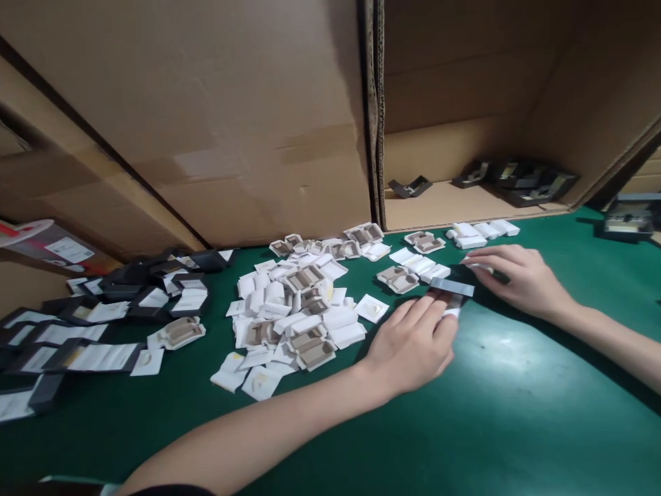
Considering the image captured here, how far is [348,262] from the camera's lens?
398mm

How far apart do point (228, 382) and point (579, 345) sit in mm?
409

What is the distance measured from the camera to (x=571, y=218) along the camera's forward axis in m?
0.41

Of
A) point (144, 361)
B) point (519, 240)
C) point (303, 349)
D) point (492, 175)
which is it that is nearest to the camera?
point (303, 349)

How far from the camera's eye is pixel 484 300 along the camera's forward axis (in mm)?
301

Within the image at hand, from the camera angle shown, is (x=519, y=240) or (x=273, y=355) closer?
(x=273, y=355)

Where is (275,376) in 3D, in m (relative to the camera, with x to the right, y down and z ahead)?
(-0.066, 0.205, 0.260)

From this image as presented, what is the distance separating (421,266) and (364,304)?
0.417 feet

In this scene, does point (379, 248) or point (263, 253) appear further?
point (263, 253)

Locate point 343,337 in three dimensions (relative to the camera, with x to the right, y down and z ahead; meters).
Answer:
(0.016, 0.153, 0.279)

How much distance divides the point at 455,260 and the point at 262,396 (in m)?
0.36

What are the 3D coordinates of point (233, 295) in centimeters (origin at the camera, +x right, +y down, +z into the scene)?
(-17.4, 11.4, 38.5)

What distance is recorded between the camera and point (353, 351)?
278 mm

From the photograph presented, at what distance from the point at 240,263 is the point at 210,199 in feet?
0.56

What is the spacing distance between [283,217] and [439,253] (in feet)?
0.96

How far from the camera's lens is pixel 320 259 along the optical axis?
384mm

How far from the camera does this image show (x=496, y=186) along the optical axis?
1.611ft

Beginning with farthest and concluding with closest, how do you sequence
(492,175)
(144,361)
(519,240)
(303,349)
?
(492,175), (519,240), (144,361), (303,349)

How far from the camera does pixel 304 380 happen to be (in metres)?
0.27

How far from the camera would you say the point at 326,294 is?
321 mm

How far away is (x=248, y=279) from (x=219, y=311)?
0.08m

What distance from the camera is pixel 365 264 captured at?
1.283 feet
